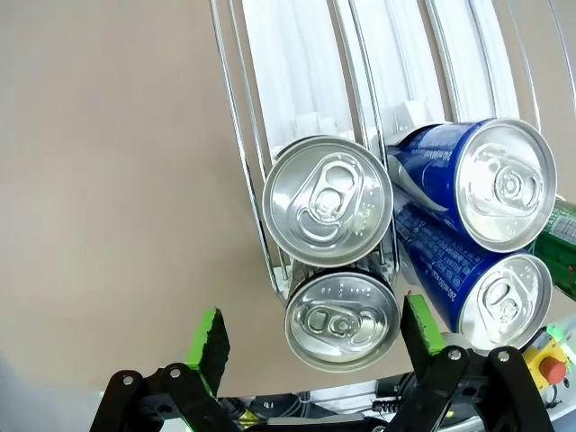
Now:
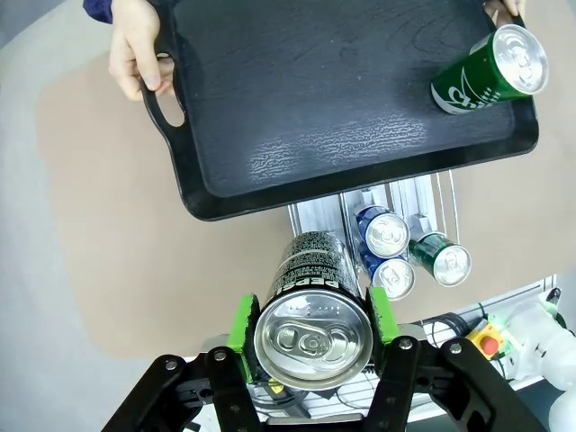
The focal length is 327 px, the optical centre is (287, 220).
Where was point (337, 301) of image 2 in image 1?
moved
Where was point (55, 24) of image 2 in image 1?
out of view
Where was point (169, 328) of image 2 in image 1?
[77, 350]
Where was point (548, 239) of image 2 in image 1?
out of view
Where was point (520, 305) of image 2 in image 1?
out of view
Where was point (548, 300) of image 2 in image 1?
out of view
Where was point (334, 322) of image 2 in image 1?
moved
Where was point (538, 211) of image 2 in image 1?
out of view
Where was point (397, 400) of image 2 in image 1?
on the gripper
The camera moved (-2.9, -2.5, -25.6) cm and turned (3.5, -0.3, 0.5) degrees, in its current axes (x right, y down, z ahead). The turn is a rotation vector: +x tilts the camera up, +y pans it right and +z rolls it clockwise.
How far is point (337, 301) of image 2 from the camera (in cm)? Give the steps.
Same point in image 1: it moved, so can't triangulate
Depth by eye: about 12.9 cm
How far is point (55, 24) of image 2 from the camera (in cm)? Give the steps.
Same point in image 1: out of view, so can't triangulate
Depth by eye: about 54.2 cm
